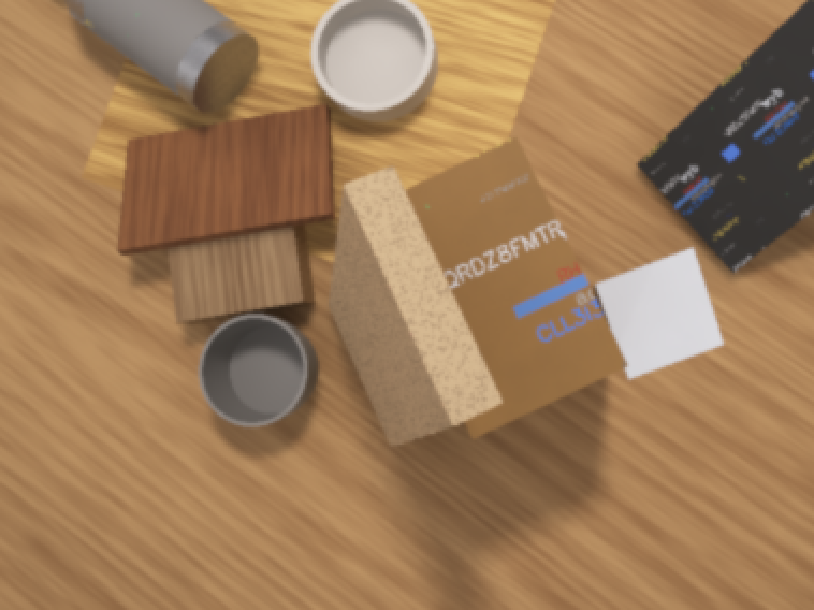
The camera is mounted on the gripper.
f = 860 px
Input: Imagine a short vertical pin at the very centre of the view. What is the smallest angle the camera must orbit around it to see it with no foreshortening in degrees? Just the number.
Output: 79
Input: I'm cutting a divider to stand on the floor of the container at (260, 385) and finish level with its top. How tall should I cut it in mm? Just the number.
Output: 38
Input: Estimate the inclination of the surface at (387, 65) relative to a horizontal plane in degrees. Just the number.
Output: 0
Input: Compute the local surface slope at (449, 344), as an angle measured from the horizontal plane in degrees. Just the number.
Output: 18
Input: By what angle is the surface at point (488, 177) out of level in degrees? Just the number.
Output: 0
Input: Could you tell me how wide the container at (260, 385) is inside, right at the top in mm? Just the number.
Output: 67
